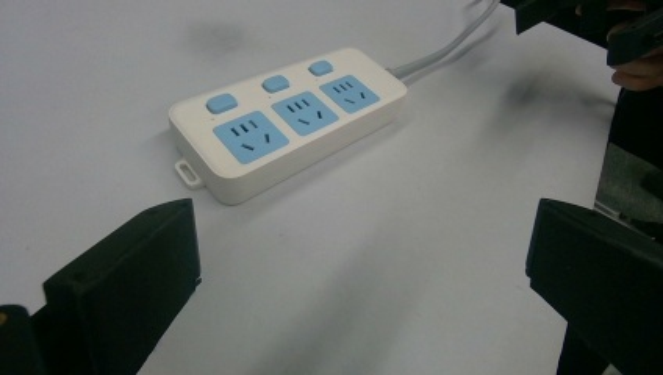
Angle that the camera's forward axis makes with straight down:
38°
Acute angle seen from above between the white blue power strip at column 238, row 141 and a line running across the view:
41°
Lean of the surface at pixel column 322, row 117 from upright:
88°
